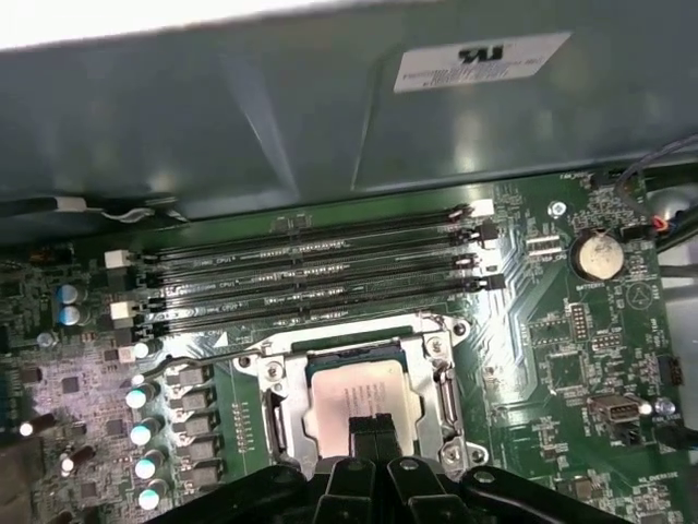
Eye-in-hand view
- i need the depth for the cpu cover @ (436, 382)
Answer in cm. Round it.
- 18 cm
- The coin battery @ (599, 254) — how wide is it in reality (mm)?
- 23 mm
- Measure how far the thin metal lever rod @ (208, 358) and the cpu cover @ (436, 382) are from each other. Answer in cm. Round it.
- 10 cm
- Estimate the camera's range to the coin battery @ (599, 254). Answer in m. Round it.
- 0.19 m
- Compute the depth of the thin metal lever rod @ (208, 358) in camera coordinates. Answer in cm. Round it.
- 18 cm
